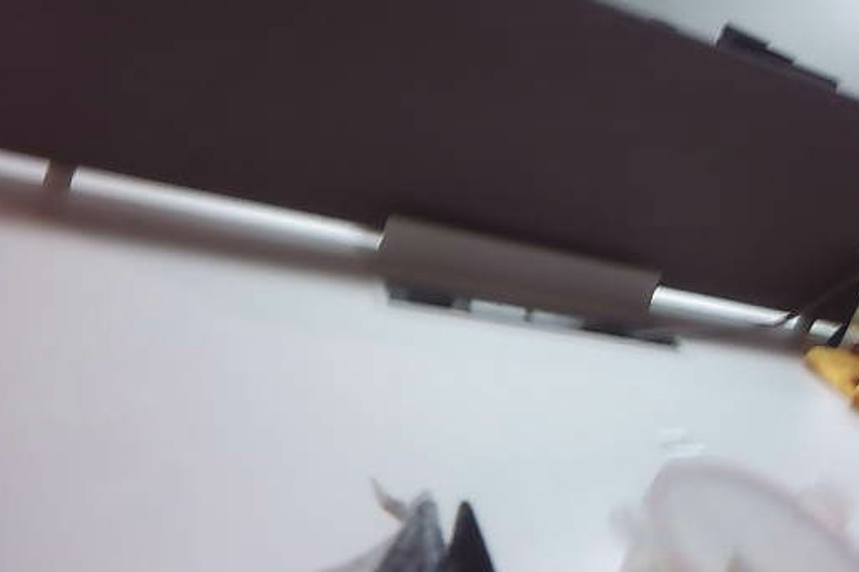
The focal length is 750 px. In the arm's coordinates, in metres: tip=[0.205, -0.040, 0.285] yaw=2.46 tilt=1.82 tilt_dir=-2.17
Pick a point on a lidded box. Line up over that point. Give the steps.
Lidded box: pixel (758, 559)
Where the gripper would land: below the picture
Error right in the picture ≈ 0.226 m
Error up in the picture ≈ 0.323 m
Picture right, in the arm's axes = (cos(yaw), sin(yaw)) = (cos(2.46), sin(2.46)) = (-0.777, 0.630)
Picture up, in the arm's axes = (-sin(yaw), cos(yaw)) = (-0.630, -0.777)
Move = error right × picture right + error up × picture up = 0.226 × (-0.777, 0.630) + 0.323 × (-0.630, -0.777) = (-0.379, -0.109) m
Target = tip + move = (0.205, -0.040) + (-0.379, -0.109) = (-0.174, -0.149) m
Distance to move = √((-0.379)² + (-0.109)²) = 0.394 m
Lined up already (within 0.02 m)? 0.394 ≥ 0.02, so no
